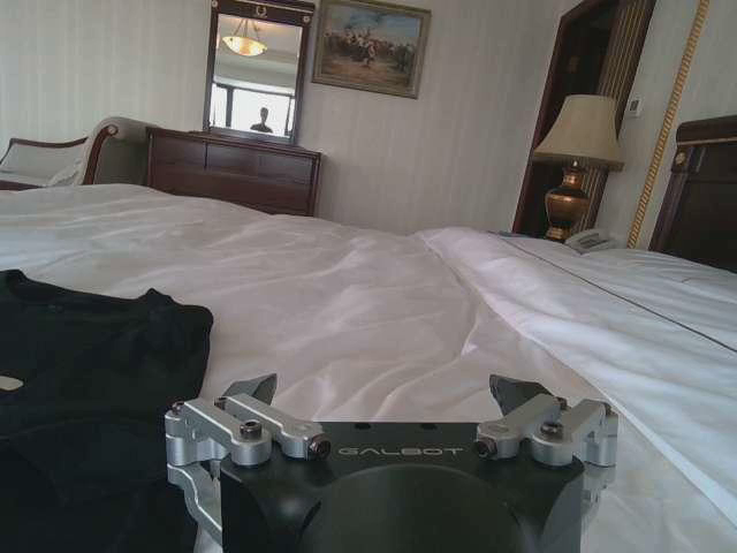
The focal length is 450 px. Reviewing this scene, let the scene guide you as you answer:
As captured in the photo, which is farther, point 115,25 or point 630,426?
point 115,25

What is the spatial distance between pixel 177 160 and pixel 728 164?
2922 mm

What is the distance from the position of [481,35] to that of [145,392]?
364.7 cm

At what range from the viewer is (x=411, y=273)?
910 millimetres

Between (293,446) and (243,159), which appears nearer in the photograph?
(293,446)

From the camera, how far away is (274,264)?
83.5cm

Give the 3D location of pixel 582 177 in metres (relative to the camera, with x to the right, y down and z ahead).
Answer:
(1.115, -0.518, 2.278)

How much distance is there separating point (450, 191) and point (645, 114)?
5.200 ft

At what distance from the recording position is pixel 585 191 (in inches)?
94.74

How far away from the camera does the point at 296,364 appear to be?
47.0 cm

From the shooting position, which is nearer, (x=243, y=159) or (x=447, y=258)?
(x=447, y=258)

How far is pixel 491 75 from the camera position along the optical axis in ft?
11.04

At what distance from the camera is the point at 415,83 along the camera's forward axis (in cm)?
336.1

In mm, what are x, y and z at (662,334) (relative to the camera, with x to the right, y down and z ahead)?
(377, 69, 561)

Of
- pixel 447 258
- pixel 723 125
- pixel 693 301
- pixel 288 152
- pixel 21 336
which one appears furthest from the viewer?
pixel 288 152

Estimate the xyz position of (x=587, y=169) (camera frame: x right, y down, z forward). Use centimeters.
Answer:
(120.0, -58.6, 238.7)

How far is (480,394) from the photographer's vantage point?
43.1 cm

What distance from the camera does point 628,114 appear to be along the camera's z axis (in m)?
2.27

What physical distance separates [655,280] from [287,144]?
295.2cm

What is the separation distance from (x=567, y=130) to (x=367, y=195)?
1.69 meters

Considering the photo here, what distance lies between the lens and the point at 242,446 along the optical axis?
4.85 inches

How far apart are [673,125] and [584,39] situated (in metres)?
1.62

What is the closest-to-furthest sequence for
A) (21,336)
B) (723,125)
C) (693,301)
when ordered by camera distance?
(21,336) → (693,301) → (723,125)
